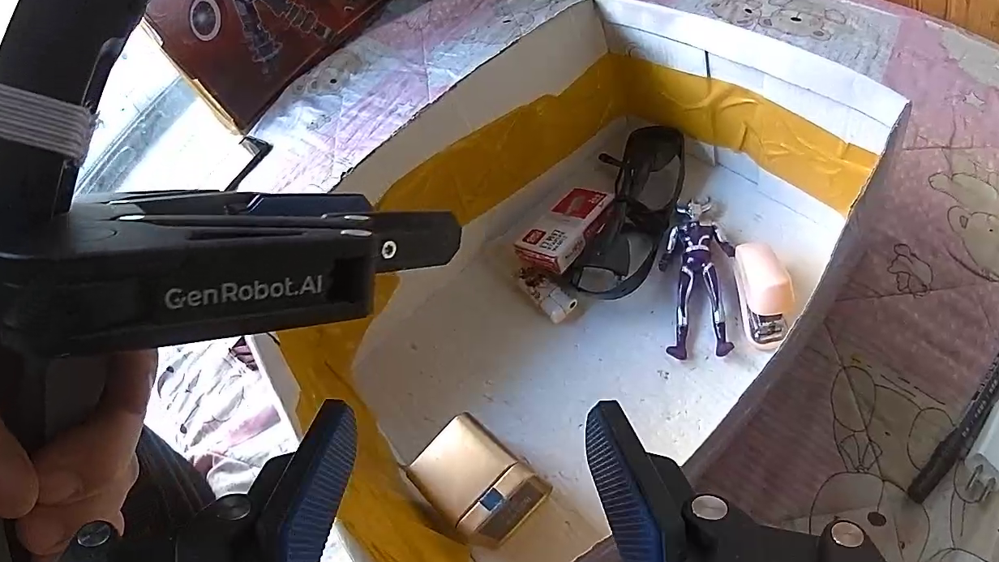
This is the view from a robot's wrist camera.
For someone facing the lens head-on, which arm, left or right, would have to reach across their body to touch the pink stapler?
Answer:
right
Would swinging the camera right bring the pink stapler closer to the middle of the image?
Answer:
yes
